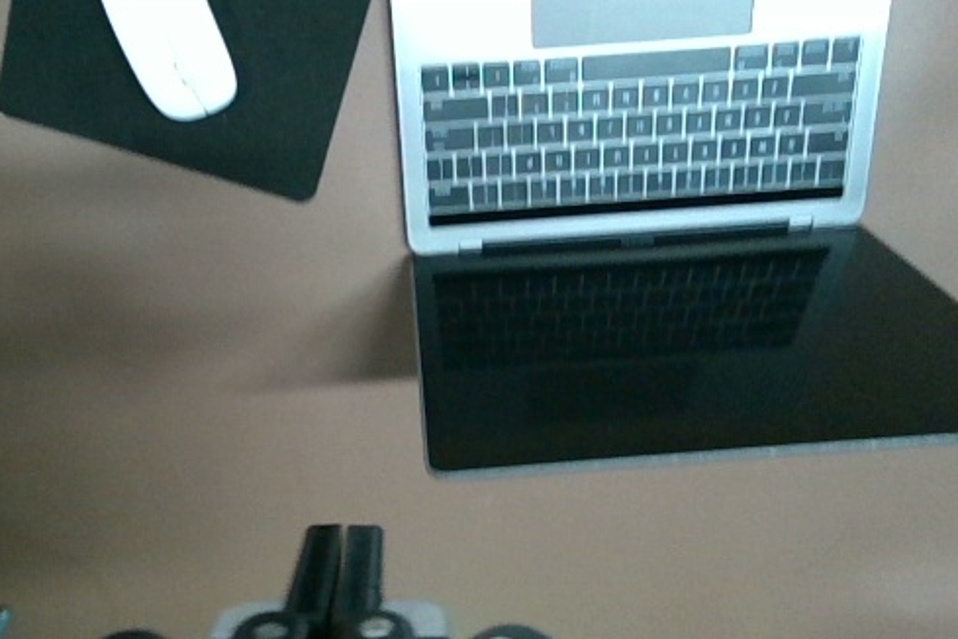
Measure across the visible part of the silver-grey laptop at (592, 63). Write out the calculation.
True span ≈ 30.0 cm
Endpoints: (397, 78), (884, 43)
Span in the image = √((884 − 397)² + (78 − 43)²) = 488 px
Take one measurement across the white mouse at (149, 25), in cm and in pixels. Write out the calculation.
True span ≈ 5.6 cm
Endpoints: (119, 39), (207, 2)
Span in the image = √((207 − 119)² + (39 − 2)²) = 95 px
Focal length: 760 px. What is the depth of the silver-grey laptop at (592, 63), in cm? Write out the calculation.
Depth = focal length × true span ÷ span in the image = 760 × 30.0 ÷ 488 = 46.7 cm
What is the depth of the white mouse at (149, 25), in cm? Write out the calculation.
Depth = focal length × true span ÷ span in the image = 760 × 5.6 ÷ 95 = 44.8 cm
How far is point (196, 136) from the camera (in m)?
0.479
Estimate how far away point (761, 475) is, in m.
0.570
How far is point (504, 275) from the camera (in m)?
0.480
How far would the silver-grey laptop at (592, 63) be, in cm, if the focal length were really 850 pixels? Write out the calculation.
Depth = focal length × true span ÷ span in the image = 850 × 30.0 ÷ 488 = 52.3 cm
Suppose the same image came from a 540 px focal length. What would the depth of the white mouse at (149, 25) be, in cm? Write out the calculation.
Depth = focal length × true span ÷ span in the image = 540 × 5.6 ÷ 95 = 31.8 cm
